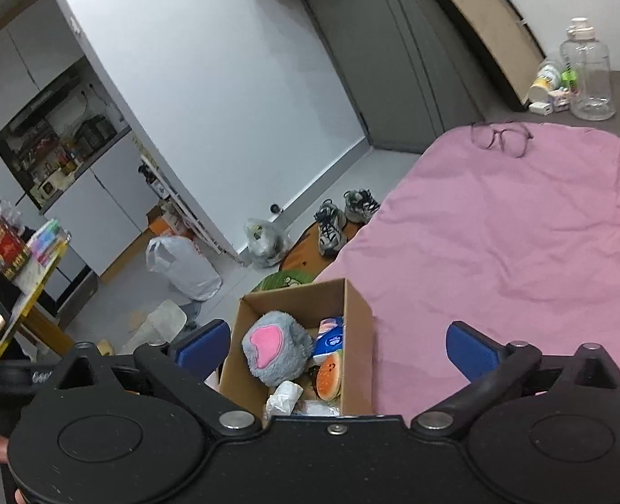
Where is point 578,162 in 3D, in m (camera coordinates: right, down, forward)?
(0.444, -0.147, 0.419)

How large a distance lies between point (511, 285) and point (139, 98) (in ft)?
4.235

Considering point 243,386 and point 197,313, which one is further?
point 197,313

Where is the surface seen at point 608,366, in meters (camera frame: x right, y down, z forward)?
(0.078, 0.032, 0.060)

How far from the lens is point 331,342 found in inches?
15.79

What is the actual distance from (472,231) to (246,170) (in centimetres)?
113.8

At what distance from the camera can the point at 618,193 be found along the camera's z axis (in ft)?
1.120

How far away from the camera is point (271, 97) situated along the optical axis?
137.9cm

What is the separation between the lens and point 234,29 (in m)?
1.168

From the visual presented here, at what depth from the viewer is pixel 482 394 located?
0.062 metres

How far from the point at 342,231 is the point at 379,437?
1298 mm

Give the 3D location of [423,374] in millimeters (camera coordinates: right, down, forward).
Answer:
(129, 143, 359)

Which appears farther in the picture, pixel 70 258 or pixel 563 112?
pixel 70 258

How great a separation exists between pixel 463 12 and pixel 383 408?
80.4 centimetres

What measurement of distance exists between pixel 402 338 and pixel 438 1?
2.421 feet

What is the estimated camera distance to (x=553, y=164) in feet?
1.466

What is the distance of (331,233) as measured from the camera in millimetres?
1286

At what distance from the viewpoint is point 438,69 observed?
1.110 meters

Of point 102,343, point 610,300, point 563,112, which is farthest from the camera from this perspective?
point 102,343

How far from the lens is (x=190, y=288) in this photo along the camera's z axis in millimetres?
1440

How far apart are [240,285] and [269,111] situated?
0.773 m

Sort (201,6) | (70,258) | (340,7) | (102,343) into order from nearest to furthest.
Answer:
(201,6)
(340,7)
(102,343)
(70,258)

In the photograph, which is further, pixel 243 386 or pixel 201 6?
pixel 201 6
